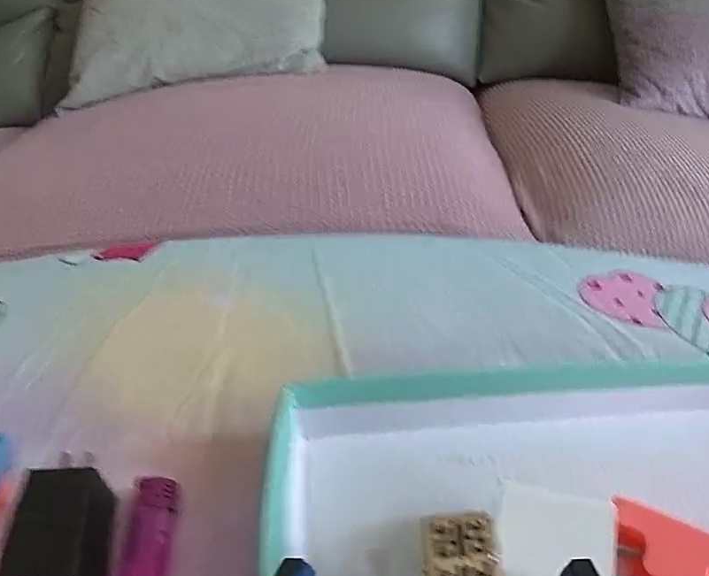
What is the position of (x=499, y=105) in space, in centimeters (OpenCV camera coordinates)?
(19.6, -27.4, 74.4)

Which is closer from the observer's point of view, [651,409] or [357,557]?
[357,557]

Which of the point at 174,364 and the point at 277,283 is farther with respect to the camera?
the point at 277,283

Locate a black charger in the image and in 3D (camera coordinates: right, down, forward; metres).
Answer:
(60, 550), at (-0.111, 0.085, 0.160)

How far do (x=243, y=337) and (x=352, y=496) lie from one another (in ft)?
0.361

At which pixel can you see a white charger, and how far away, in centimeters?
(547, 537), 14.9 centimeters

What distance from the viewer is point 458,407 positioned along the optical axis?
0.214 metres

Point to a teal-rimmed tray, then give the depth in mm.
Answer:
(551, 380), 211 mm

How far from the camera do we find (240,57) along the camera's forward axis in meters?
0.709

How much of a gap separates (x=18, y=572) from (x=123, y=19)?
2.550 ft

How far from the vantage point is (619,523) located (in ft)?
0.511

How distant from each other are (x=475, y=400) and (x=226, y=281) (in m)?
0.171

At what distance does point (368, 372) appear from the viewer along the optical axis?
9.80 inches

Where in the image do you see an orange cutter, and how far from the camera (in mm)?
(689, 550), 144 mm

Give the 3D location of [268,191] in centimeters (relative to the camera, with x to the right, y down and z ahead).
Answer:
(-7.0, -8.0, 43.5)

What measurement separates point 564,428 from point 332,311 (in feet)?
0.437

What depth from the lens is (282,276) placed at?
0.318 meters

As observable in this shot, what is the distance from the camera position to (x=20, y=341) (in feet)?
0.951

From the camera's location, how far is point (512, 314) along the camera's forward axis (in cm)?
28.0

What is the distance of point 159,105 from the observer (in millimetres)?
645

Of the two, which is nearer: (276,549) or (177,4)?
(276,549)
